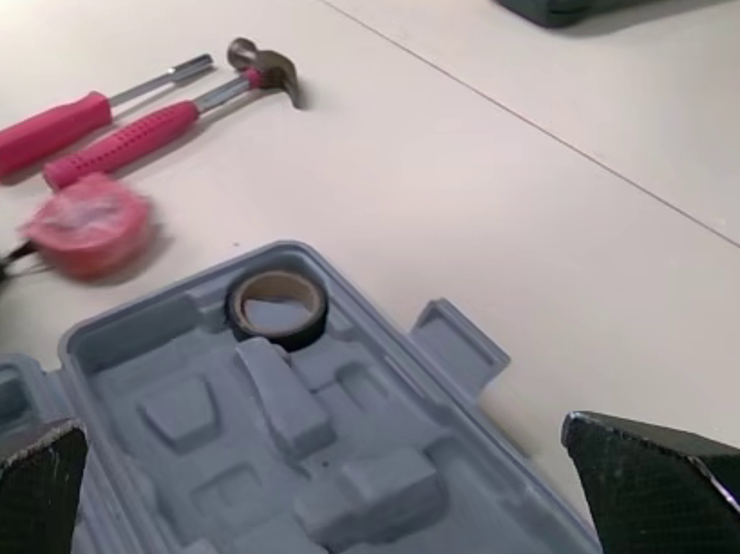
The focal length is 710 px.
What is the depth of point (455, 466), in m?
0.245
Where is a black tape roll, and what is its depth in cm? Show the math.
Position in the image: (275, 283)
Edges: (226, 296), (323, 318)
Size in pixels = √((323 − 226)² + (318 − 296)²) = 99 px
Physical size ≈ 4.4 cm
Depth = focal length × physical size / size in pixels = 710 × 4.4 / 99 = 31.6 cm
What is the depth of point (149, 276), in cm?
34.5
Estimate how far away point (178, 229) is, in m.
0.367
